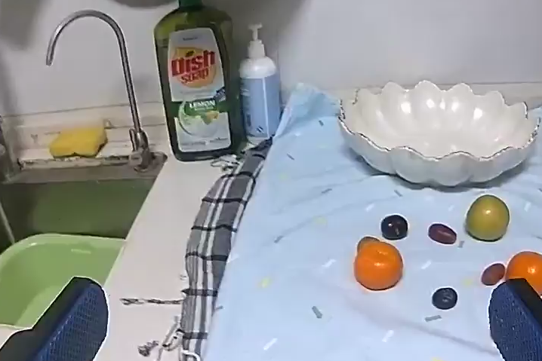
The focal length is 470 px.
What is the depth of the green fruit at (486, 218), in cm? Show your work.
Physical size ≈ 4.8 cm
Endpoints: (478, 240), (496, 197)
Size in pixels = √((496 − 478)² + (240 − 197)²) = 47 px
Distance from the camera = focal length × physical size / size in pixels = 470 × 4.8 / 47 = 48.0 cm
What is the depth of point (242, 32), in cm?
71.3
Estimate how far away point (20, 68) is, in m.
0.728
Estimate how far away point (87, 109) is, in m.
0.769
